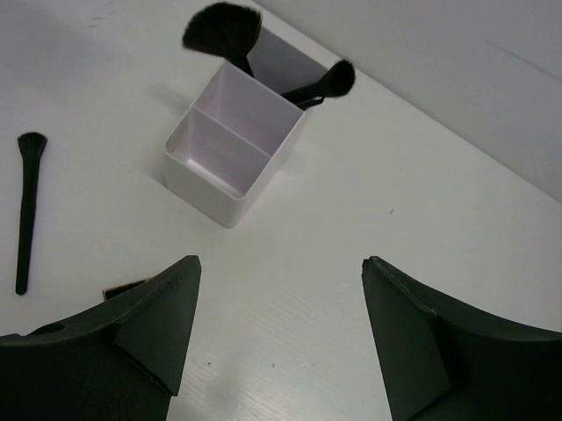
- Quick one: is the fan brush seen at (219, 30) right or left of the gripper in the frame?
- Left
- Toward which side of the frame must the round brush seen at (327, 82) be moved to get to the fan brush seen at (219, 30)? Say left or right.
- Left
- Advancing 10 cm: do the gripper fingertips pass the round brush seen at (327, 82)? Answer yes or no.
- No
